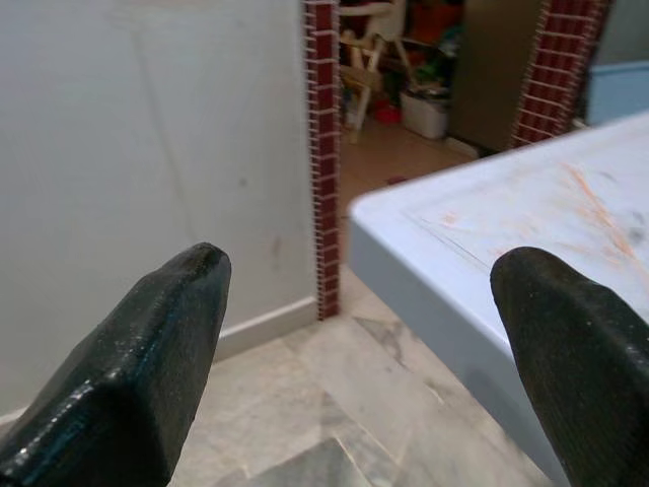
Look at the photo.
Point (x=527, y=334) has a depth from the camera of 0.085 meters.
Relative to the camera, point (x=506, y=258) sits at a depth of 0.098 meters.
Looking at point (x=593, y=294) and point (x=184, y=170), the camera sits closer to point (x=593, y=294).
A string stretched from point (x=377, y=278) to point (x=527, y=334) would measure 0.159 meters.
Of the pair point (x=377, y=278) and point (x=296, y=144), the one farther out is point (x=296, y=144).
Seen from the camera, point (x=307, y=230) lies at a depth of 1.024 meters.
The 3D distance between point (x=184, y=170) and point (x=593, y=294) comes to 0.829 meters.
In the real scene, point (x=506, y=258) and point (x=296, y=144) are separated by 0.839 meters, point to point.
